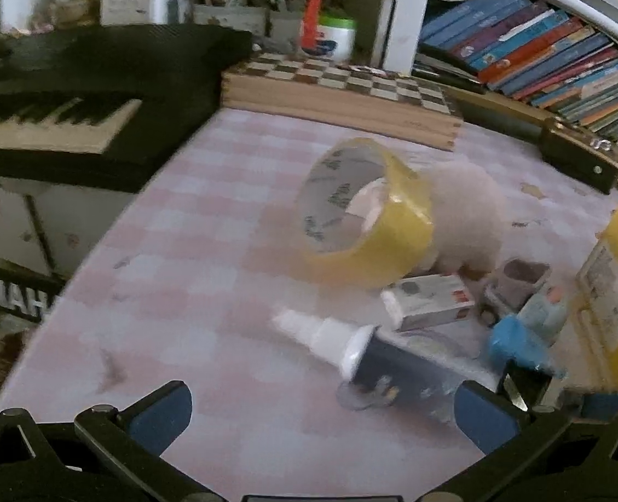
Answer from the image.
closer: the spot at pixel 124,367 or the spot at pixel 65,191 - The spot at pixel 124,367
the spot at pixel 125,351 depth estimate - 20.5 cm
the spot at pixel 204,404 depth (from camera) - 18.9 cm
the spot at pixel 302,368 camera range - 21.4 cm
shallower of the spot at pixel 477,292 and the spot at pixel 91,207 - The spot at pixel 477,292
